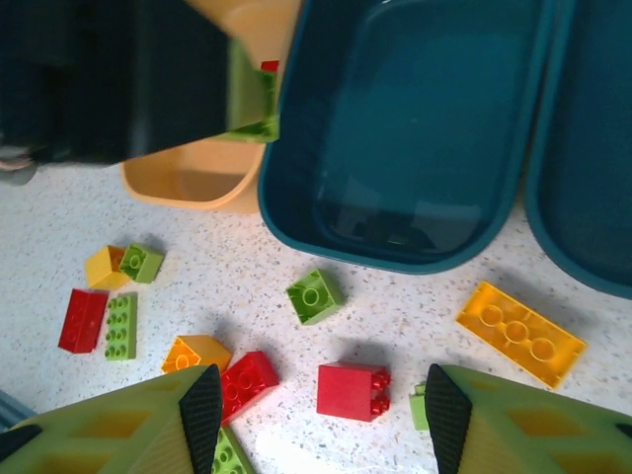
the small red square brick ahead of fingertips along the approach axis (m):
0.115
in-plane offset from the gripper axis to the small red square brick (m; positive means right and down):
0.020, 0.126
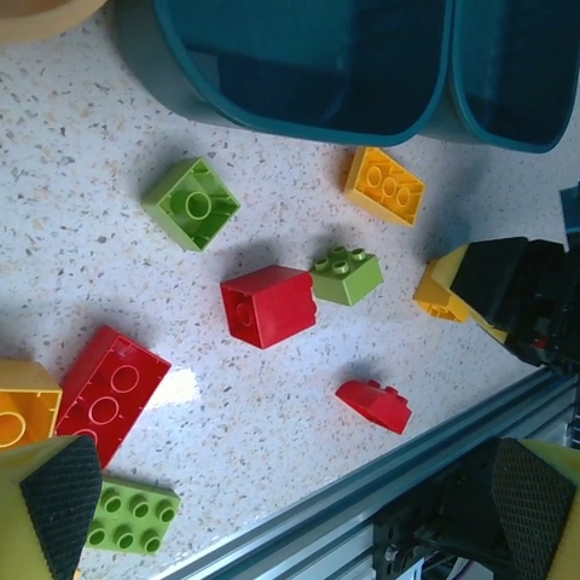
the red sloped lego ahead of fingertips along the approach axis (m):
0.179
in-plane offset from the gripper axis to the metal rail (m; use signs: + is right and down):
0.075, 0.232
